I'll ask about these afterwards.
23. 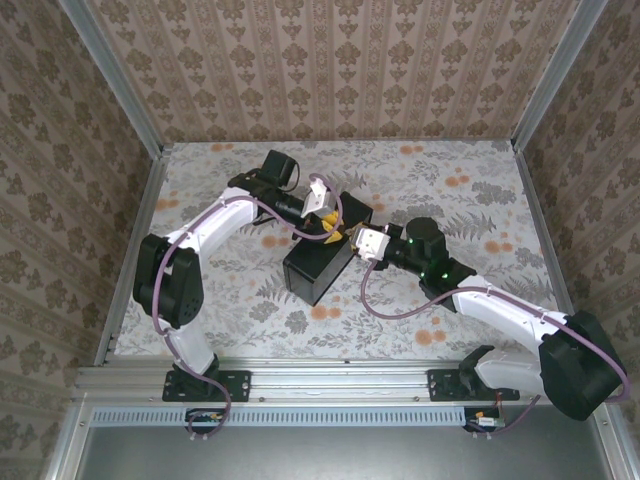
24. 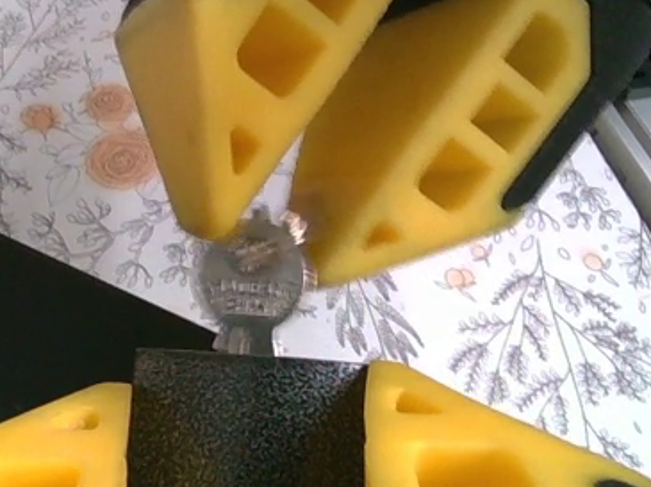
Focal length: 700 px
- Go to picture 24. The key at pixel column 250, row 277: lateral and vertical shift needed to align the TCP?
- right by 0.1 centimeters, up by 1.3 centimeters
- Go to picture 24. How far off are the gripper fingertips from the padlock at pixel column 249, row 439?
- 1.0 centimeters
